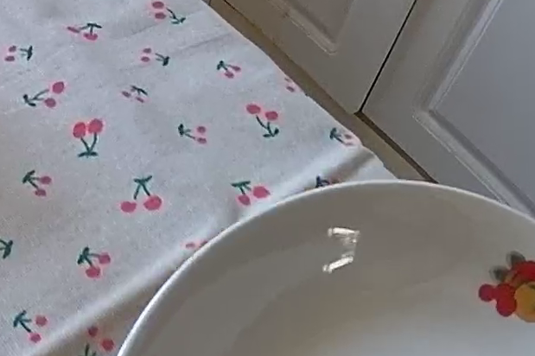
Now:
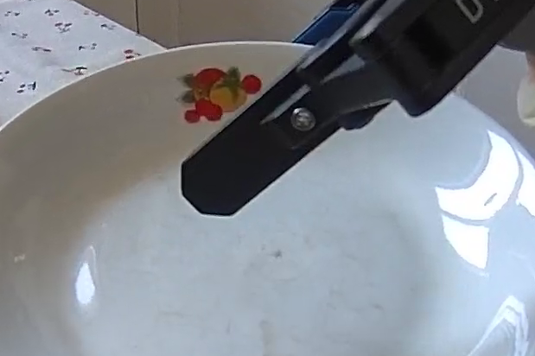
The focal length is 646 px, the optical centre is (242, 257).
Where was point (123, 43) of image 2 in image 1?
out of view
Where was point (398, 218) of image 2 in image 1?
out of view
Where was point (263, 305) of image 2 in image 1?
out of view
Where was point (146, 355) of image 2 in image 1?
out of view
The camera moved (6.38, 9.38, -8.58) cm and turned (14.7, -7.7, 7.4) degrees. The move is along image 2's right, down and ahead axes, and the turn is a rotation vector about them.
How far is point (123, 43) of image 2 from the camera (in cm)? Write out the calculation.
Match in image 1: out of view, so can't triangulate
Estimated depth ≈ 40.7 cm
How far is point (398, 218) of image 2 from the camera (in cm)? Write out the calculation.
Match in image 1: out of view, so can't triangulate
Estimated depth ≈ 19.6 cm
